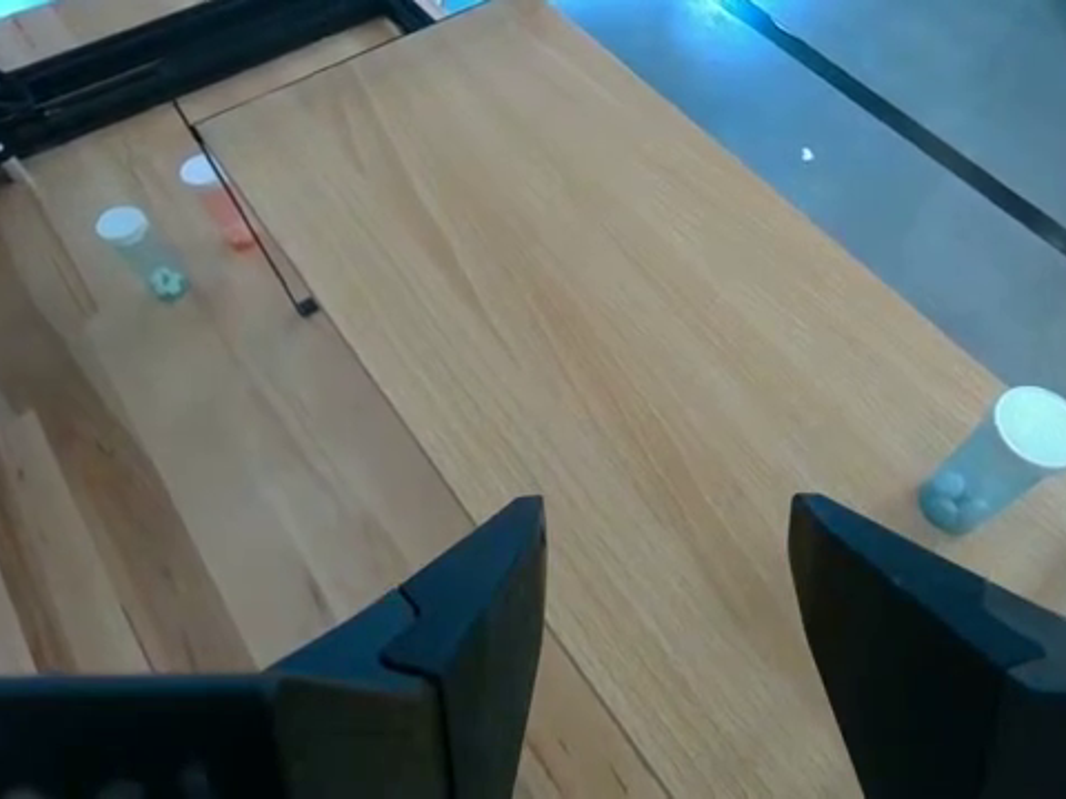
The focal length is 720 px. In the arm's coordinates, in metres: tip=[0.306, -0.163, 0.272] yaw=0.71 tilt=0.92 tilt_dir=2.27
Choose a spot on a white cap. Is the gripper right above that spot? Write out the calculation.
White cap: pixel (1038, 422)
Where the gripper would land: (643, 691)
Error right in the picture: about 0.112 m
Error up in the picture: about 0.061 m
Picture right, in the arm's axes = (cos(yaw), sin(yaw)) = (cos(0.71), sin(0.71)) = (0.758, 0.652)
Picture up, in the arm's axes = (-sin(yaw), cos(yaw)) = (-0.652, 0.758)
Move = error right * picture right + error up * picture up = 0.112 * (0.758, 0.652) + 0.061 * (-0.652, 0.758) = (0.045, 0.119) m
Goal = tip + move = (0.306, -0.163) + (0.045, 0.119) = (0.351, -0.044) m
Length of the move = sqrt(0.045^2 + 0.119^2) = 0.127 m
Lined up (within 0.02 m)? 0.127 >= 0.02, so no
